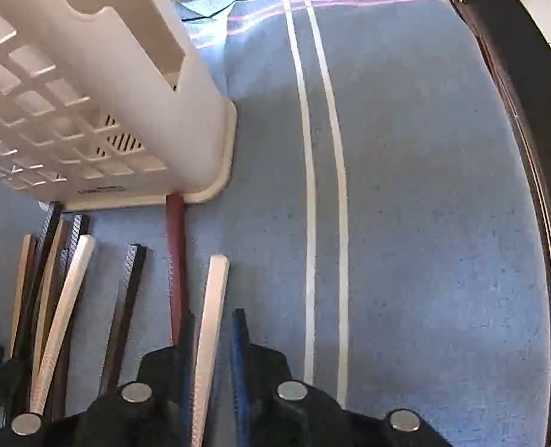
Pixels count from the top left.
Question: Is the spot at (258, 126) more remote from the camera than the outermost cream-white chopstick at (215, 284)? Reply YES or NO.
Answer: YES

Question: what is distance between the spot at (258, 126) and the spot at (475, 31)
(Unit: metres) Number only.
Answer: 0.837

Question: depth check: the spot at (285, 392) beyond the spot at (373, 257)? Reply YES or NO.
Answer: NO

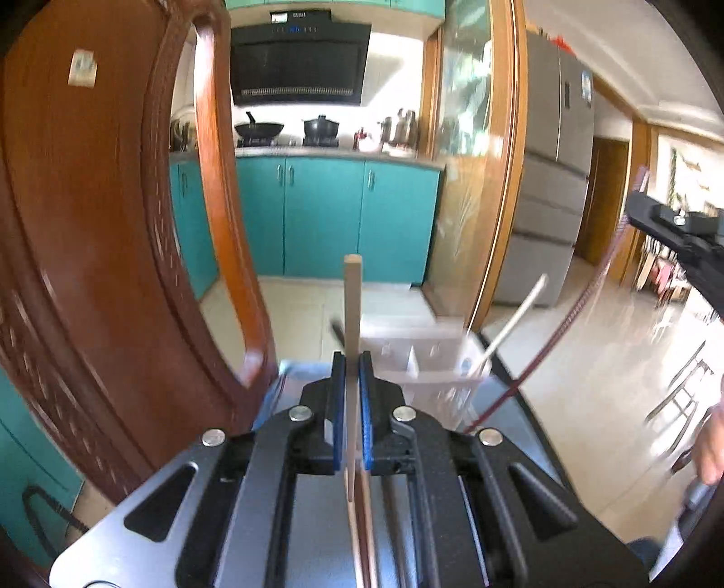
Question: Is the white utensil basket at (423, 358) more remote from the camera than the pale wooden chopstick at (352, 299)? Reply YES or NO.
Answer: YES

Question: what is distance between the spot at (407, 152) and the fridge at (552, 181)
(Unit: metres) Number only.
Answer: 0.936

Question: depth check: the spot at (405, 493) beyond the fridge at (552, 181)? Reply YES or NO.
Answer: NO

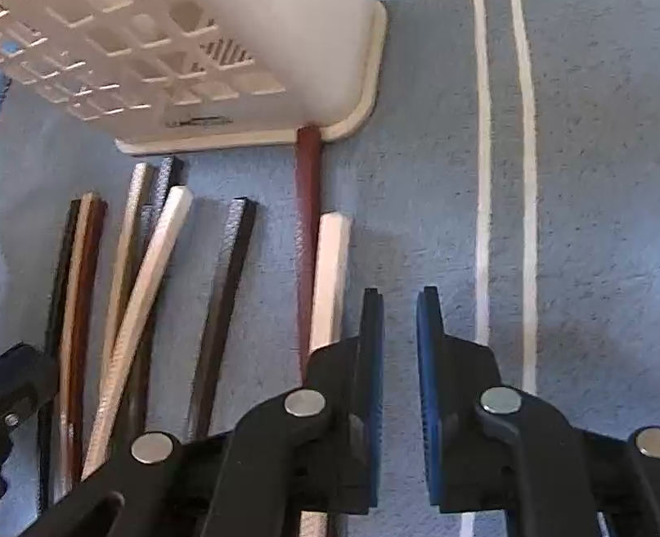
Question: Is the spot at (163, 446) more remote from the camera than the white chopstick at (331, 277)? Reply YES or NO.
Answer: NO

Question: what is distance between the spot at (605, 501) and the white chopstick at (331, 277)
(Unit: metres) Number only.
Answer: 0.109

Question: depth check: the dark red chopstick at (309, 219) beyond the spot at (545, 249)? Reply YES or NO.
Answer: YES

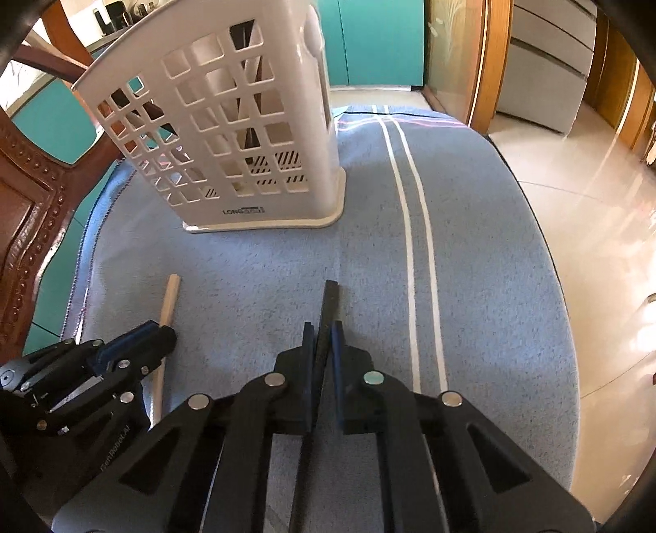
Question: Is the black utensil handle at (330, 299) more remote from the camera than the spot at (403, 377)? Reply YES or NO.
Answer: YES

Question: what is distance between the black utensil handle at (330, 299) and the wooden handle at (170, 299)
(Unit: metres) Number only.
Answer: 0.107

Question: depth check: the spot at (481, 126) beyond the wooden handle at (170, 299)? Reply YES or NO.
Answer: YES

